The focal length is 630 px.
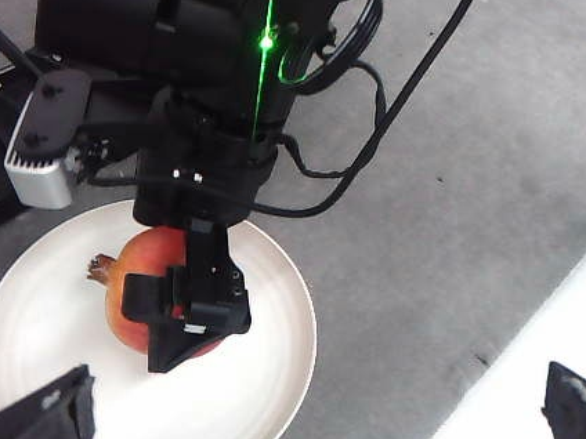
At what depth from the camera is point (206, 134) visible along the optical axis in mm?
291

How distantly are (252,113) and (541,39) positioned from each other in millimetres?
491

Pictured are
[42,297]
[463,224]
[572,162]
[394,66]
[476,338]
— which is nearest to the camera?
[42,297]

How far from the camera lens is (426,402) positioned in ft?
1.388

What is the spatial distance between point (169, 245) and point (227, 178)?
74mm

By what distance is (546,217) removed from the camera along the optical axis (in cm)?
52.7

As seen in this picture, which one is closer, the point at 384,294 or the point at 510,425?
the point at 510,425

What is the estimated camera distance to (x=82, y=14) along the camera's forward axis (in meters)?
0.245

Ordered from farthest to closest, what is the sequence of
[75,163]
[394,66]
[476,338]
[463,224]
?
[394,66] > [463,224] > [476,338] > [75,163]

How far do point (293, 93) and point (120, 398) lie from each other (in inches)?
8.89

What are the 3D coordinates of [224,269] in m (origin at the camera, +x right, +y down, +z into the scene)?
(-0.037, 0.027, 0.337)

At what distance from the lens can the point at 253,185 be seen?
0.325 metres

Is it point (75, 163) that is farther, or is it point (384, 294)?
point (384, 294)

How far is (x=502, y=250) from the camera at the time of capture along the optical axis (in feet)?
1.646

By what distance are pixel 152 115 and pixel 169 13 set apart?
0.056m

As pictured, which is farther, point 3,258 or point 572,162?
point 572,162

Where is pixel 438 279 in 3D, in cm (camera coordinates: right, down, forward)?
(11.2, 4.6, 47.8)

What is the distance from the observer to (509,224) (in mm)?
518

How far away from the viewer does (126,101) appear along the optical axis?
0.298 metres

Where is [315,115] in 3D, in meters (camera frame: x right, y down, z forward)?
(0.020, -0.092, 0.555)

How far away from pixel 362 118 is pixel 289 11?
1.039ft

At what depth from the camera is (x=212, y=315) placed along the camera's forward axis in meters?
0.325

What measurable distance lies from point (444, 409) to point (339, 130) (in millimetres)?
251
